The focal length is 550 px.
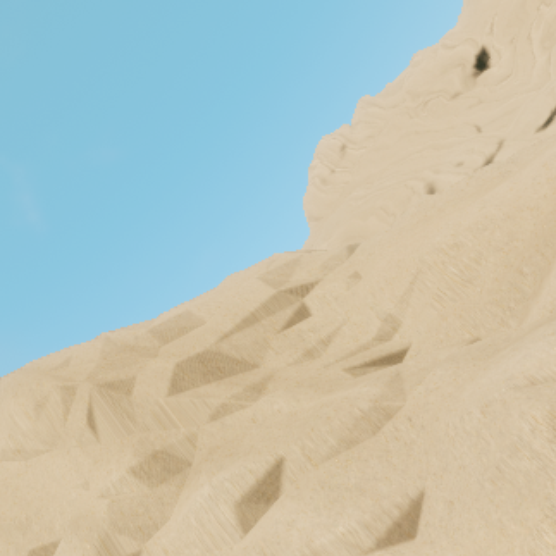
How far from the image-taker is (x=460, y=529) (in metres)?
1.78

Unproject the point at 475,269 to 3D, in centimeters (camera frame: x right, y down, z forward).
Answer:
(95, -2, 281)

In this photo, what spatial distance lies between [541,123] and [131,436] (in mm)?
41798

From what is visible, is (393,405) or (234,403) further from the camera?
(234,403)

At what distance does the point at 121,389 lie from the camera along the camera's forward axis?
3.29 meters

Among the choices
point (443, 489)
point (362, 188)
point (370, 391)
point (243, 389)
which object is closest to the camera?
point (443, 489)

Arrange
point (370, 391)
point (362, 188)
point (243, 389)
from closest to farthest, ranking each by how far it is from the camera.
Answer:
point (370, 391)
point (243, 389)
point (362, 188)

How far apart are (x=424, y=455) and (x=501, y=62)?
51.7 m

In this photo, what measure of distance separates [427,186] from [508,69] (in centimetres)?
1510

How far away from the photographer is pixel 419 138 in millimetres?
47568

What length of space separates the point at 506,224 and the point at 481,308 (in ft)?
1.42

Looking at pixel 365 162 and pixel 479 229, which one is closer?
pixel 479 229

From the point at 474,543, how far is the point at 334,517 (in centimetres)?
53

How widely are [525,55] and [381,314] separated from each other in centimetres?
4770

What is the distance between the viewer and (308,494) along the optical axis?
2182 millimetres

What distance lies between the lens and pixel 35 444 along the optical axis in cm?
358

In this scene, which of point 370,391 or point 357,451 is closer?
point 357,451

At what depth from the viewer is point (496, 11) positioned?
48072mm

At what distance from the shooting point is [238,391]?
3051mm

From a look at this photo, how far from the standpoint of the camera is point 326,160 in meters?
55.3

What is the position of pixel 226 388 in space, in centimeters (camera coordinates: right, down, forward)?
(-31, 65, 311)

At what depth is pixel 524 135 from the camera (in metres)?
39.8

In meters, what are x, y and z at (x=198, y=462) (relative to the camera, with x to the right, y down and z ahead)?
(-0.43, 1.00, 2.83)
